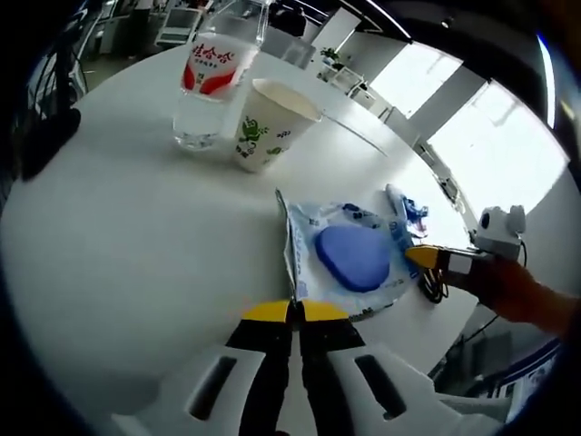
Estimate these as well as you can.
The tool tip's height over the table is 1.8 centimeters.
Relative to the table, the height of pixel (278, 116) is 6.9 centimeters.
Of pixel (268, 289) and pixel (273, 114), pixel (273, 114) is higher.
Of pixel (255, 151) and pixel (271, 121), pixel (271, 121) is higher.
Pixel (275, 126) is 6.1 centimeters above the table.
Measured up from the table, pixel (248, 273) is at 0.0 centimeters.
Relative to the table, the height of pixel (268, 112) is 6.9 centimeters.
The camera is 13.2 centimeters above the table.
